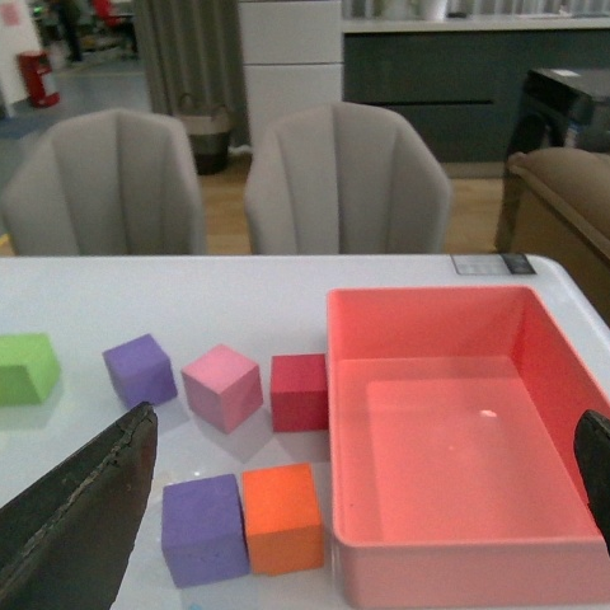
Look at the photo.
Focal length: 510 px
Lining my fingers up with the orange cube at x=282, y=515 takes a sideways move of 4.2 cm to the left.
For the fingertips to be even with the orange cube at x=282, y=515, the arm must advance 19.1 cm.
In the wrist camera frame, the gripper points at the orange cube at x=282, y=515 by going down.
